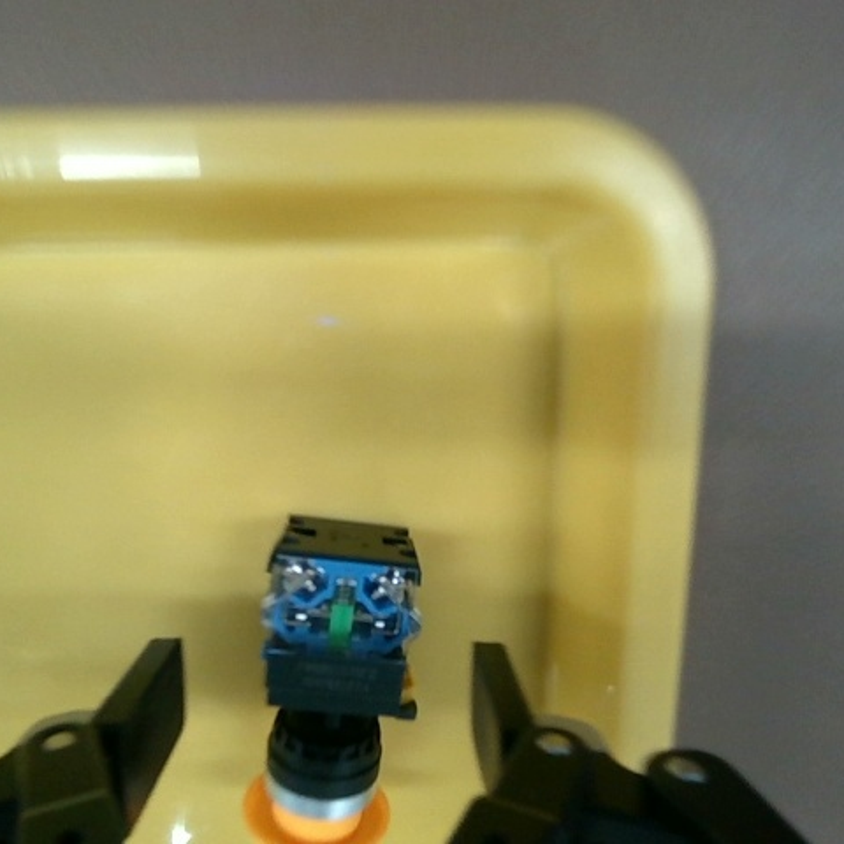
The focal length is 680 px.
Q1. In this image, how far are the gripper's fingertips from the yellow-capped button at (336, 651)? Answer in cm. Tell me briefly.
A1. Looks like 0.9 centimeters.

